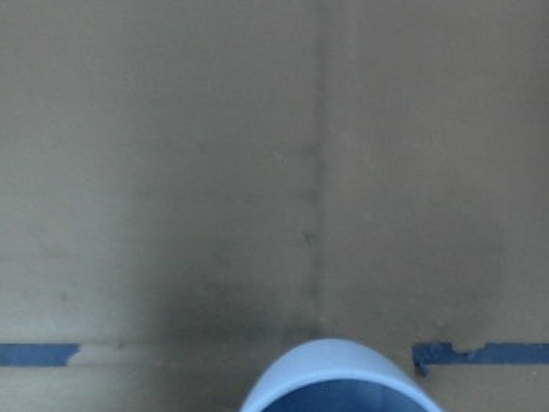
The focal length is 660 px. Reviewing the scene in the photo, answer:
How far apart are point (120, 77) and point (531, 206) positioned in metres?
0.190

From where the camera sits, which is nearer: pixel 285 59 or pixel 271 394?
pixel 271 394

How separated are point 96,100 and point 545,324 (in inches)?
8.86

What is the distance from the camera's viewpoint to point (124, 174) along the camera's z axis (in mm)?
297

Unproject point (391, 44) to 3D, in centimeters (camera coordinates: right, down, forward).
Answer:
(5.2, -7.1, 29.3)

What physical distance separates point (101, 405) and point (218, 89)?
14.9cm

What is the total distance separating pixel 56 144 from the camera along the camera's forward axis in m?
0.297

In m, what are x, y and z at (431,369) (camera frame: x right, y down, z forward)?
(0.072, 0.076, 0.296)

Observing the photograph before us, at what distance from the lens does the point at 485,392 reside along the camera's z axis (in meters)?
0.296

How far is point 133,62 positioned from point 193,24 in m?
0.030

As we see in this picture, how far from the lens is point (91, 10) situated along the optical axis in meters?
0.295

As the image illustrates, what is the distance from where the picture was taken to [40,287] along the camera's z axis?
11.76 inches

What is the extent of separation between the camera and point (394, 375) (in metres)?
0.215

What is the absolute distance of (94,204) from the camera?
0.297 meters

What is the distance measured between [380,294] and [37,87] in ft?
0.565

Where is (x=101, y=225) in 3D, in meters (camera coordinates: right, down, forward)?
(-0.074, 0.009, 0.297)

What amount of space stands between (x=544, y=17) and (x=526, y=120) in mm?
46

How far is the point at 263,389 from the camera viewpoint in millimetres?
226

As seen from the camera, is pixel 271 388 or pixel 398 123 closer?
pixel 271 388

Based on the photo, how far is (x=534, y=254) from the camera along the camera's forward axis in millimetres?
294

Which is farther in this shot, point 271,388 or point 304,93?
point 304,93
